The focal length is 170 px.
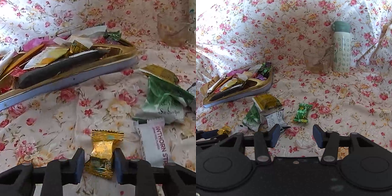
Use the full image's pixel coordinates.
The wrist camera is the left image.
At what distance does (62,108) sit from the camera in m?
0.23

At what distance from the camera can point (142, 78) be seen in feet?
0.88

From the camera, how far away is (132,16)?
42.7 centimetres

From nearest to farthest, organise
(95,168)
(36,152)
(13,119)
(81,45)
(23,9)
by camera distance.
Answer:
(95,168) < (36,152) < (13,119) < (81,45) < (23,9)

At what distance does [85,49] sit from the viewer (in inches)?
10.85

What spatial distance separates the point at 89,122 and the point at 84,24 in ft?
1.04

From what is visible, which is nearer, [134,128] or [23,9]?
[134,128]

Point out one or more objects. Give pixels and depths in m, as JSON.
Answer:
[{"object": "white hawthorn strip", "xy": [154, 144], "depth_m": 0.156}, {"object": "gold tin tray", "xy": [54, 84], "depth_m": 0.241}, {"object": "gold-wrapped candy", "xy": [102, 153], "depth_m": 0.146}]

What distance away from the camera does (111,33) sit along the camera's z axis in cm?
34.1

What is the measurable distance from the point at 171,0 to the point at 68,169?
0.51 m

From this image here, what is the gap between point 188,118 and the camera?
0.20m

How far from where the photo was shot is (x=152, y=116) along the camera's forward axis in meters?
0.19

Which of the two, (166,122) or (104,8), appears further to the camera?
(104,8)

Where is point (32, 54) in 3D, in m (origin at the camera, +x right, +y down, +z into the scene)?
(-0.120, -0.083, 0.286)

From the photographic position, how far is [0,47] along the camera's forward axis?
14.35 inches

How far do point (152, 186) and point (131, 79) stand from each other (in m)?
0.21

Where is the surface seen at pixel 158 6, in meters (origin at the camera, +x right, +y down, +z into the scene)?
(0.174, -0.271, 0.408)

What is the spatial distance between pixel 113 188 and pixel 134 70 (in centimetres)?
19.9
